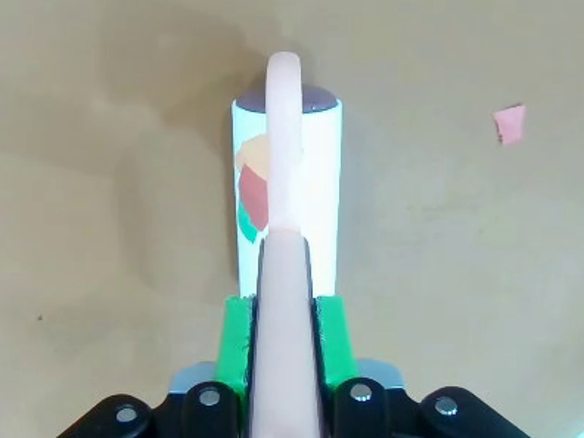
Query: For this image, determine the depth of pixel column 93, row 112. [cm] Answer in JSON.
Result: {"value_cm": 20.3}
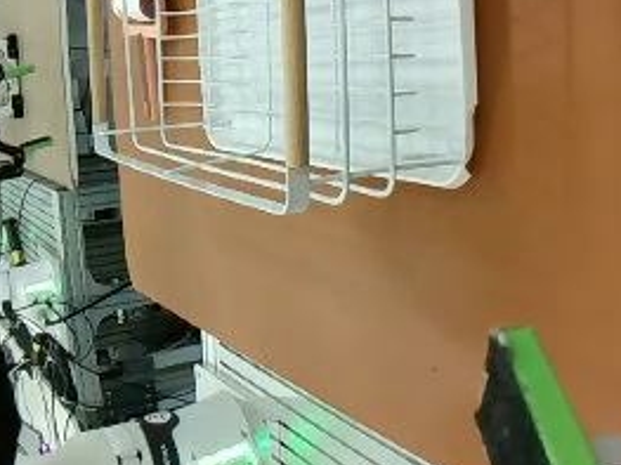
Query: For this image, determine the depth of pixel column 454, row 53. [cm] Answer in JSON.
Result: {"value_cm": 56.9}
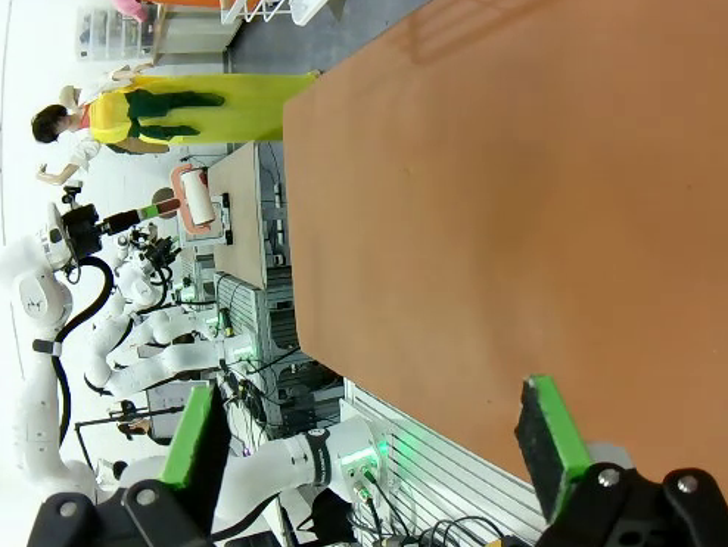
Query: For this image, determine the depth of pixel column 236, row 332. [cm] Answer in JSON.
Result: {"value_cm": 246.5}
